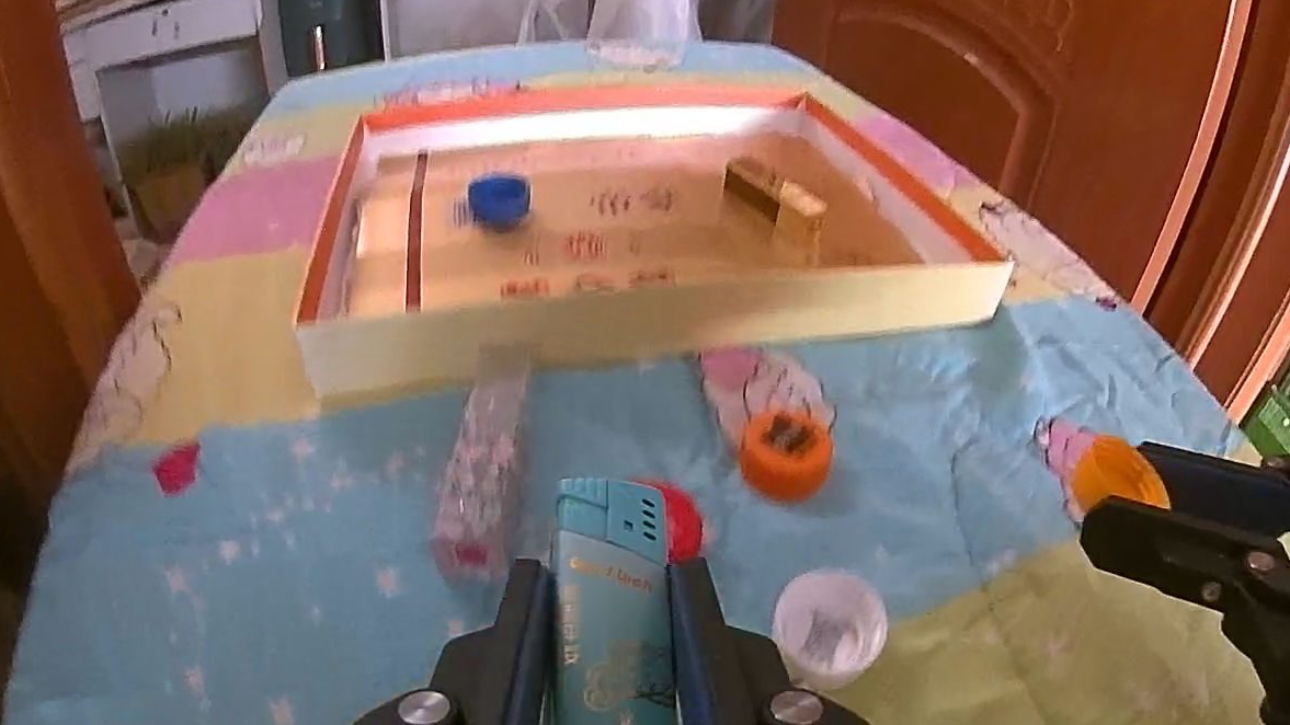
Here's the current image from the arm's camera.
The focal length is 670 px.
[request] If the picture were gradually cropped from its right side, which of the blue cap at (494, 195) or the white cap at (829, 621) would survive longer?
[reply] The blue cap
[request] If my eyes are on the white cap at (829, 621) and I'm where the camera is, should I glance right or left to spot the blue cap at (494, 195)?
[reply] Left
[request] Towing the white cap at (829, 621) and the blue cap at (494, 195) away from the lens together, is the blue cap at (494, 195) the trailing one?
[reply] No
